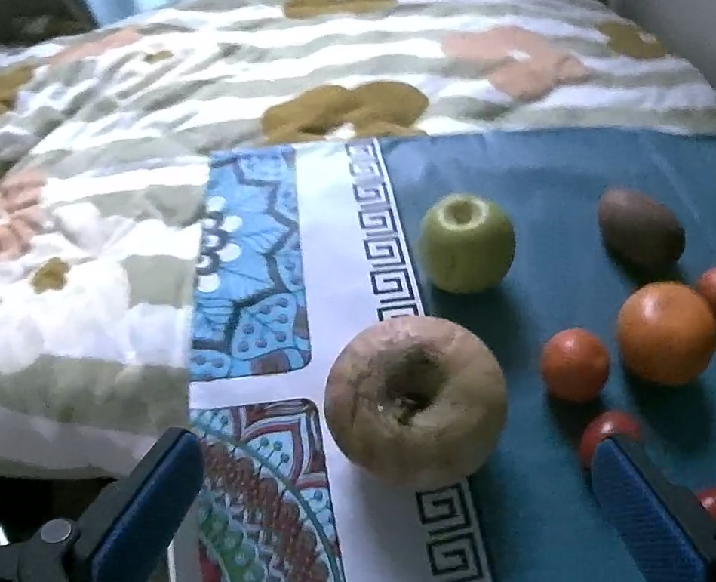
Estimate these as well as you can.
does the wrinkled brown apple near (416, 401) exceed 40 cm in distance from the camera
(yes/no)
No
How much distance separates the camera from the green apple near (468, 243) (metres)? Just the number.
0.222
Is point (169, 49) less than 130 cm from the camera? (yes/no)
Yes
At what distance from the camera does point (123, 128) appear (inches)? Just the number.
27.3
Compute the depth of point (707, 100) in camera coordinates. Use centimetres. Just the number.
66.7
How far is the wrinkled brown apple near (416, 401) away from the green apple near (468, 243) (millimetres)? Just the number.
92
